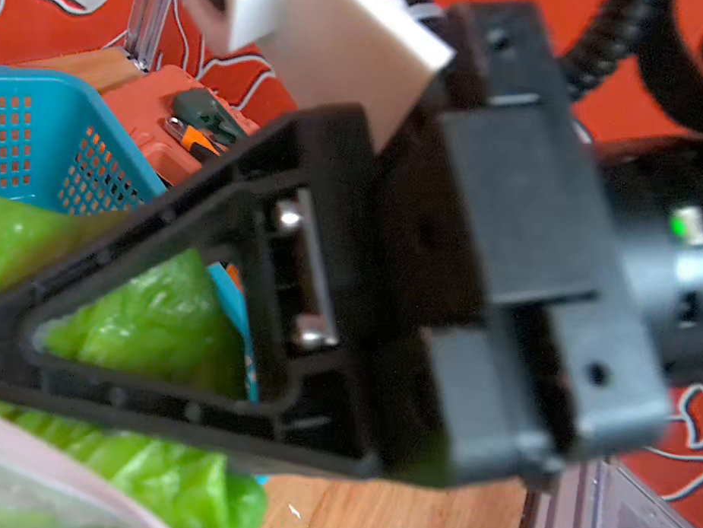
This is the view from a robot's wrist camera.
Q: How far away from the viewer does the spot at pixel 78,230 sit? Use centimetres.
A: Somewhere near 11 centimetres.
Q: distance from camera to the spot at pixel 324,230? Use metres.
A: The depth is 0.10 metres.
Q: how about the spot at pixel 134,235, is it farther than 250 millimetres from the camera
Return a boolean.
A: false
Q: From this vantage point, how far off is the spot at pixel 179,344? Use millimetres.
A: Looks like 115 millimetres.
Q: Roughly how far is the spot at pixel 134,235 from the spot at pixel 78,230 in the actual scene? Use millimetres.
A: That's roughly 16 millimetres.
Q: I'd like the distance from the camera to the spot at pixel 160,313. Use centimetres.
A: It's roughly 11 centimetres from the lens.
